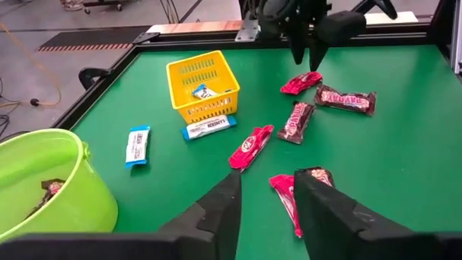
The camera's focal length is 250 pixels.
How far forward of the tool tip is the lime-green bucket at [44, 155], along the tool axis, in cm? 19.2 cm.
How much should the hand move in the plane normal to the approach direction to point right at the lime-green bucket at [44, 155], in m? Left by 0.272 m, then down by 0.073 m.
